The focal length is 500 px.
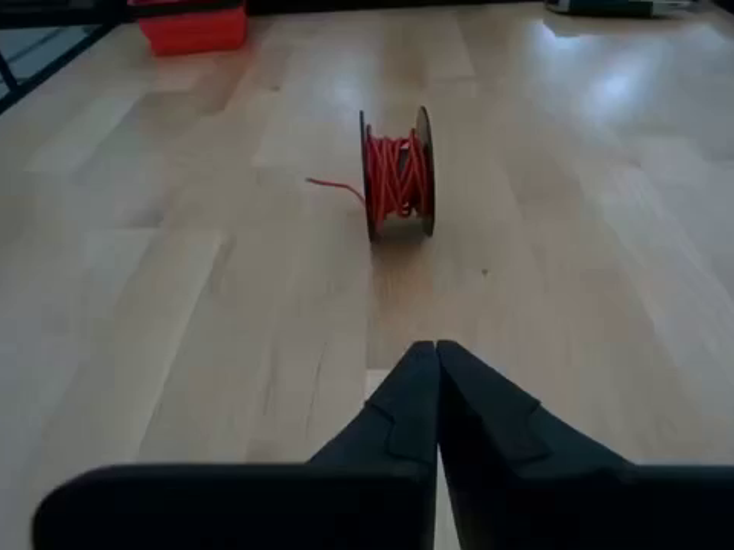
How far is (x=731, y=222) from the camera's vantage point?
0.268 m

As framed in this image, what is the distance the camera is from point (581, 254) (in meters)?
0.258

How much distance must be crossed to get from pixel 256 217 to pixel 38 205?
0.151 metres

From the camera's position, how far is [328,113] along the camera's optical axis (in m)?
0.402

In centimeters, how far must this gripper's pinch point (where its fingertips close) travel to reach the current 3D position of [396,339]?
11.6

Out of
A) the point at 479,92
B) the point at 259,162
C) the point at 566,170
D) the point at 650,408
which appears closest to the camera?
the point at 650,408

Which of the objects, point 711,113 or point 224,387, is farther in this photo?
point 711,113

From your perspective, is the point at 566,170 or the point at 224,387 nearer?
the point at 224,387

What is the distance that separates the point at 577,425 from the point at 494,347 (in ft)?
0.154

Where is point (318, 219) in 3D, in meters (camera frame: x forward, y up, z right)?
(0.297, 0.033, -0.028)

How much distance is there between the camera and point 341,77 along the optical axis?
1.499 feet

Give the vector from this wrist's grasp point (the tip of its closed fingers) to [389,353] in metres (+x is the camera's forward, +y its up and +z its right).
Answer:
(0.111, -0.016, -0.005)

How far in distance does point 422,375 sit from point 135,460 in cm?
15.4

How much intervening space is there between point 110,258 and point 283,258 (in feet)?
0.324

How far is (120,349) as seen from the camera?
233 millimetres

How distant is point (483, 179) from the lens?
0.317 meters

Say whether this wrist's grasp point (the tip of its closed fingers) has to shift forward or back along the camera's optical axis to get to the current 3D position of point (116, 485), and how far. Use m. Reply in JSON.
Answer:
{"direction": "back", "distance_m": 0.073}

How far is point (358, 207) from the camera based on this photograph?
0.995 ft

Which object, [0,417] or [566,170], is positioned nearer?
[0,417]

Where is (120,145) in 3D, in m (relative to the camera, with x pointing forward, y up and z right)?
(0.386, 0.099, -0.188)

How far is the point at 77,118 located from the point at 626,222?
43.4cm

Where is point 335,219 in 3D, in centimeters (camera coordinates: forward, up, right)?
(29.6, 3.3, -1.8)

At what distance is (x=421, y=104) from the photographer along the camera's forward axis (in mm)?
401

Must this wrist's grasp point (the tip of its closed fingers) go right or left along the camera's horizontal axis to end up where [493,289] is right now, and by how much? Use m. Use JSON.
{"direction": "right", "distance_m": 0.047}

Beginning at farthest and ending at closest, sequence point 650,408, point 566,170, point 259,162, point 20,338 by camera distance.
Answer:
point 259,162 > point 566,170 > point 20,338 > point 650,408

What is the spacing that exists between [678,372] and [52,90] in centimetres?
55.4

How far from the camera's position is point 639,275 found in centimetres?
24.2
